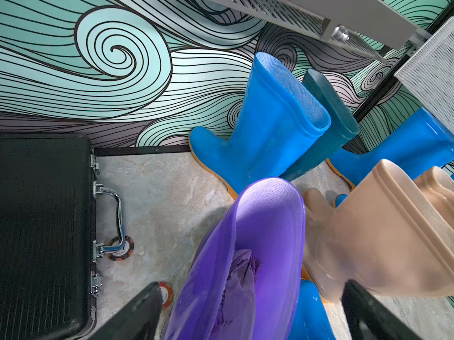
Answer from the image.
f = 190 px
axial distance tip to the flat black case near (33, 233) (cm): 13.1
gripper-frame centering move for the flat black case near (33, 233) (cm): left by 28.4, then down by 8.7
